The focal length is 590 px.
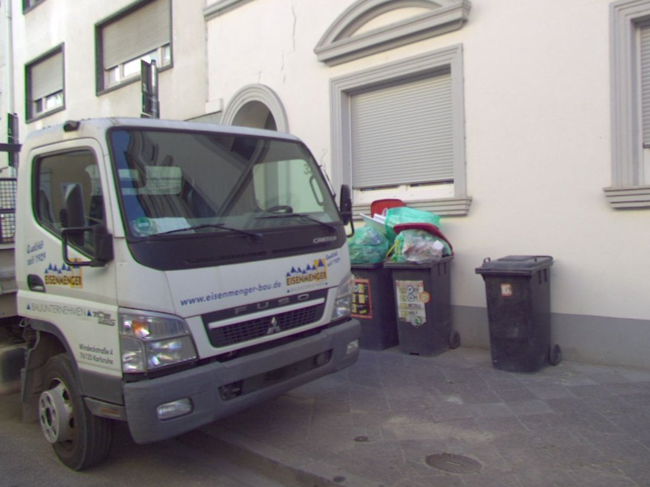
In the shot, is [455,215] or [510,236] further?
[455,215]

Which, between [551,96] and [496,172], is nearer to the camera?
[551,96]

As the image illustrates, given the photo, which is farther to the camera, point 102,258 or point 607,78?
point 607,78

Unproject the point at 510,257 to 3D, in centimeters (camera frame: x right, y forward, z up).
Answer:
(185, 574, -14)

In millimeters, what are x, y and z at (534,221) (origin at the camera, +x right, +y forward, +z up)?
(2134, 5869, 222)

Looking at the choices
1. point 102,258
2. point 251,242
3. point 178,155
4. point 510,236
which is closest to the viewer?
point 102,258

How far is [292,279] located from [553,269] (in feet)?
9.49

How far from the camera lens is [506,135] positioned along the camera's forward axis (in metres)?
6.09

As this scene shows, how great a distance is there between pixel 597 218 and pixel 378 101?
331 centimetres

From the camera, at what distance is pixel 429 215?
260 inches

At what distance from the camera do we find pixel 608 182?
533 centimetres

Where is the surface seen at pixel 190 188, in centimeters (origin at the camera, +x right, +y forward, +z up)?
(-118, 536, 48)

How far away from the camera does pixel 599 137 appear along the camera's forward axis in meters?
5.36

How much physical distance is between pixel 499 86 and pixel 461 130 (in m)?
0.62

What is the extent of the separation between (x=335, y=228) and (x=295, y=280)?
0.60 metres

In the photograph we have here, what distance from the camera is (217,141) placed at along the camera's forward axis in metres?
5.27

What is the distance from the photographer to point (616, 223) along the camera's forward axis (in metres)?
5.28

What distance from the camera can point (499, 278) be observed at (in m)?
5.45

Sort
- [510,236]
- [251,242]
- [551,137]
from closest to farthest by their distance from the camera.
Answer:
[251,242] < [551,137] < [510,236]

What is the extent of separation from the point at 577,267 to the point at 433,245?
143 centimetres

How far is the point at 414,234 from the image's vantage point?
20.3ft

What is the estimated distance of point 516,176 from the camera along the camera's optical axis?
5984 mm

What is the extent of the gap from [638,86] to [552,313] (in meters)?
2.22
